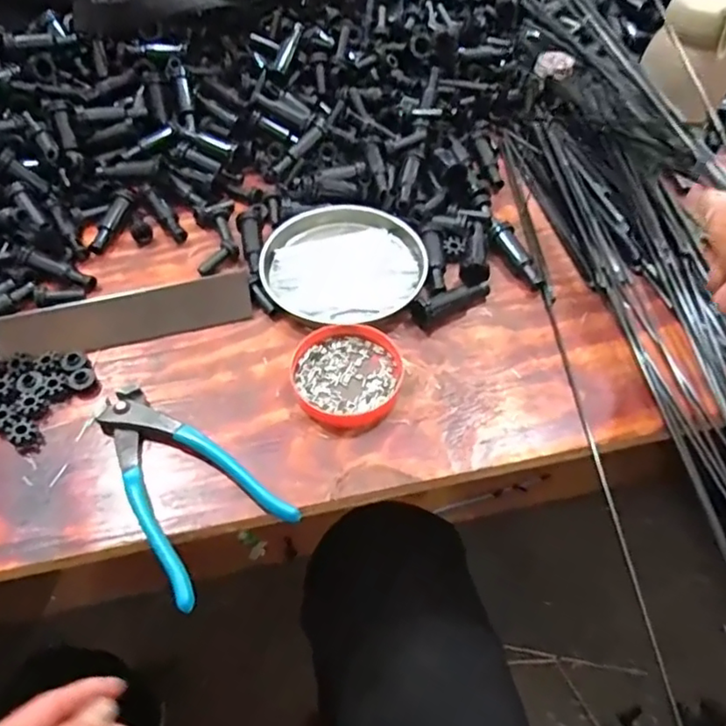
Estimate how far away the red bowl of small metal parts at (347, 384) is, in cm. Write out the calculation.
Opposite edges: (290, 377), (403, 377)
Actual size parallel to the image plane ≈ 8.3 cm
Apparent size = 403 - 290 = 113 px
Focal length ≈ 610 px
Depth = focal length · actual size / apparent size = 610 · 8.3 / 113 = 44.8 cm
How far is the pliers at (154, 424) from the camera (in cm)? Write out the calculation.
Opposite edges: (119, 390), (189, 613)
Actual size parallel to the image plane ≈ 15.2 cm
Apparent size = √((189 - 119)² + (613 - 390)²) = 234 px
Depth = focal length · actual size / apparent size = 610 · 15.2 / 234 = 39.6 cm
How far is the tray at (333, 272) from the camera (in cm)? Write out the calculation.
Opposite edges: (258, 265), (428, 265)
Actual size parallel to the image plane ≈ 14.2 cm
Apparent size = 428 - 258 = 170 px
Depth = focal length · actual size / apparent size = 610 · 14.2 / 170 = 51.0 cm
